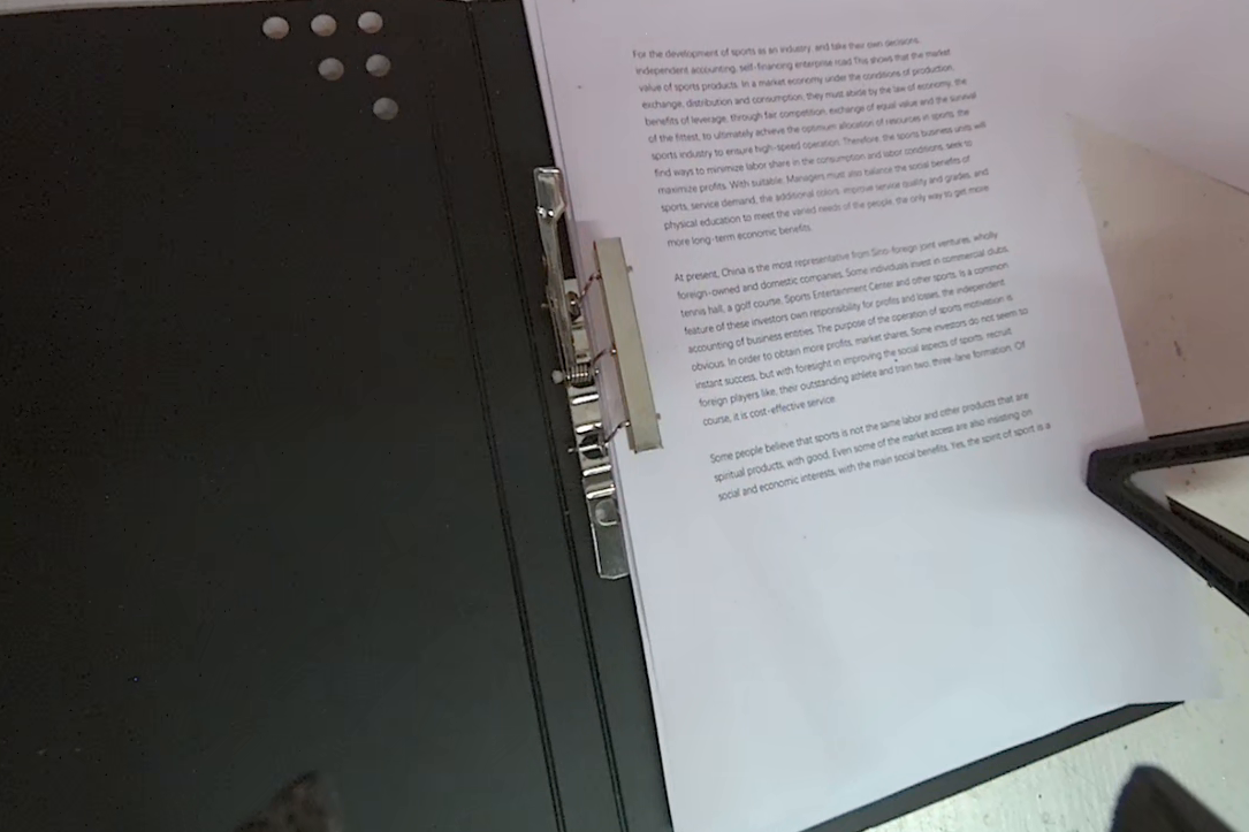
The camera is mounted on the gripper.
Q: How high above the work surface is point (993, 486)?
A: 0 millimetres
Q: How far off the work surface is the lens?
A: 277 millimetres
